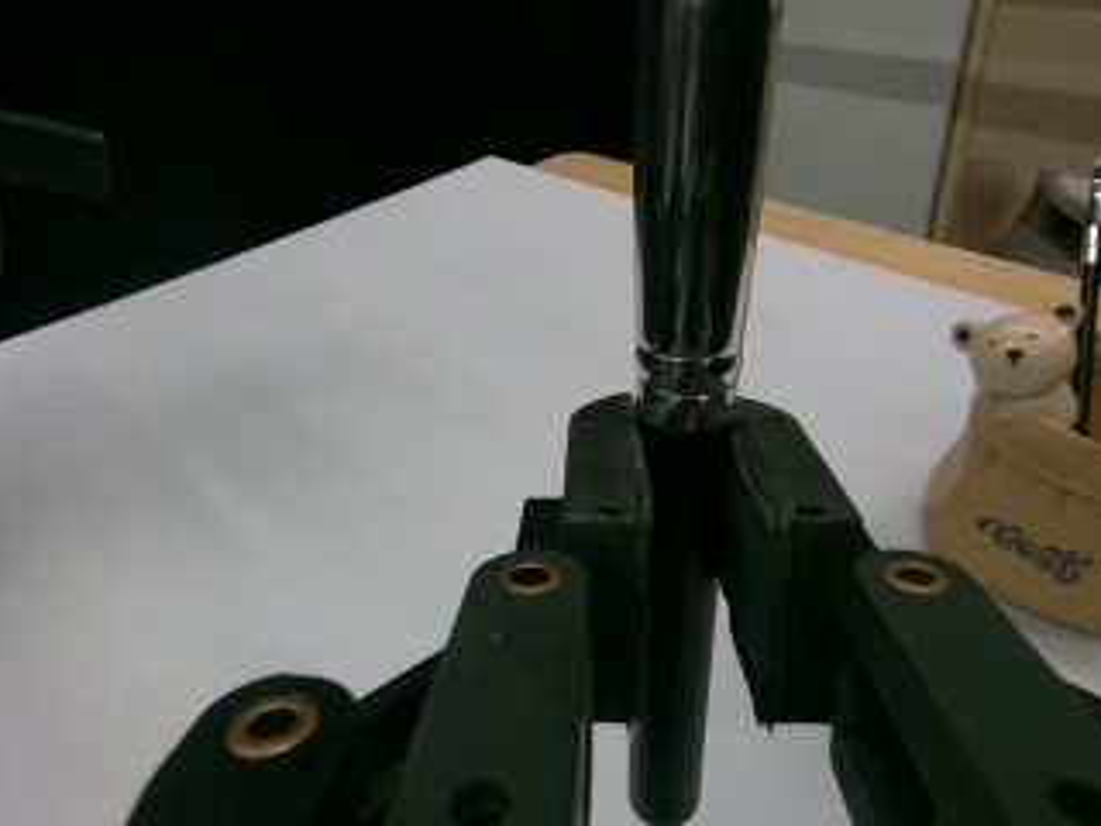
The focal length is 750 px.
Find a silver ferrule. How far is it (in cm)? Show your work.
Pixel: (707, 283)
Opposite edges: (635, 209), (759, 217)
Span in the image = sqrt((759 - 635)^2 + (217 - 209)^2) = 124 px
True span: about 1.2 cm
Depth = focal length * true span / span in the image = 750 * 1.2 / 124 = 7.3 cm
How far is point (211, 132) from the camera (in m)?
1.04
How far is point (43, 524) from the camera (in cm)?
32.0
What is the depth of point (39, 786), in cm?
22.7
